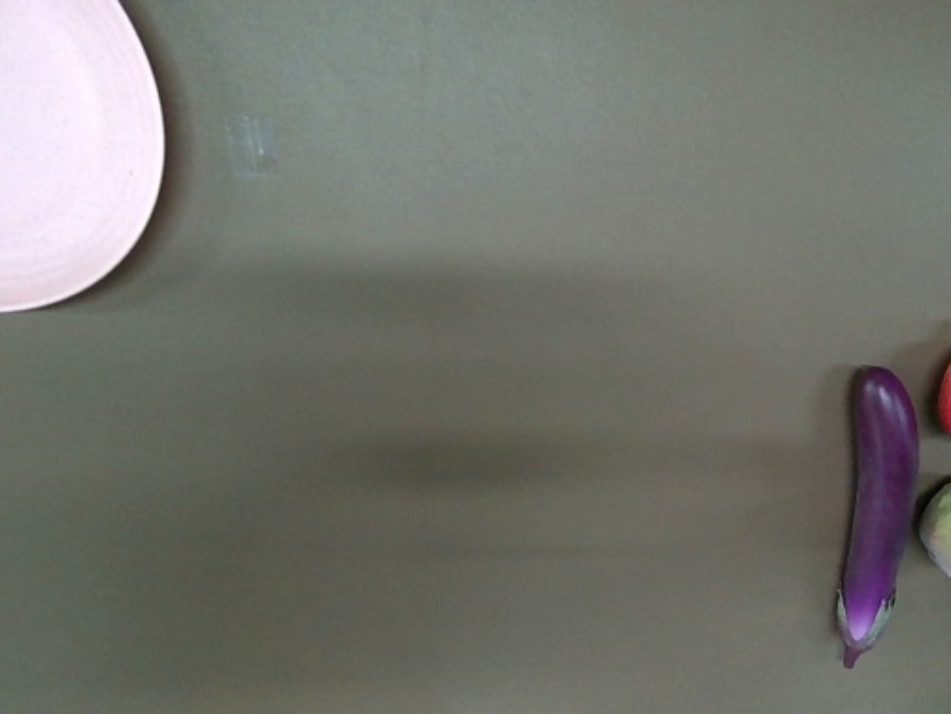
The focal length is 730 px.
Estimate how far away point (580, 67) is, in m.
0.407
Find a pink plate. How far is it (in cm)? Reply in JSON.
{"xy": [53, 102], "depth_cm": 36.4}
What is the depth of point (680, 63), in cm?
41.5
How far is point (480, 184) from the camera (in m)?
0.420
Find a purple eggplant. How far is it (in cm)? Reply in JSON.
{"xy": [887, 439], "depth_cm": 49.2}
